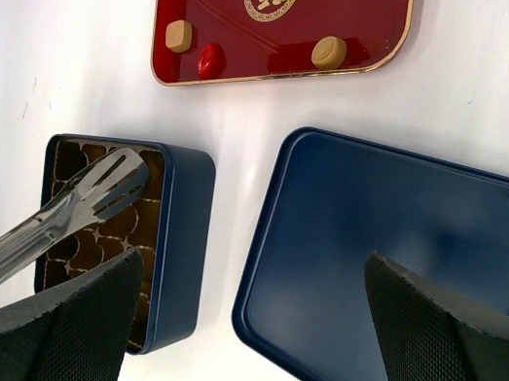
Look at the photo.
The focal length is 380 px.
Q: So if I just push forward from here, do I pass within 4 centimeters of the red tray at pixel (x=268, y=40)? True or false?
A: true
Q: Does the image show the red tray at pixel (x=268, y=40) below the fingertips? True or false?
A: false
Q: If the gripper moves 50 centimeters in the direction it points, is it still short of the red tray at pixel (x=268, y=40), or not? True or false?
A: false
